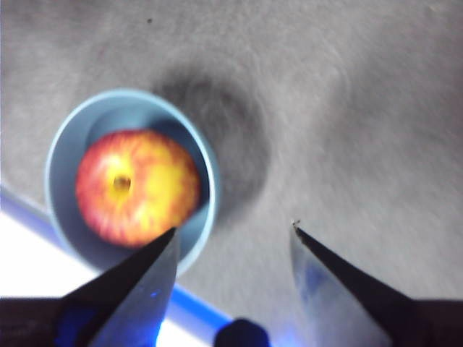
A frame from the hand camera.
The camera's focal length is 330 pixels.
### Compute the displacement from the fingertips to the blue bowl near (116,110) in the end-effector frame. Answer in millimetres. Roughly is fine. Count left and down and forward as positive.
(81, -32, 106)

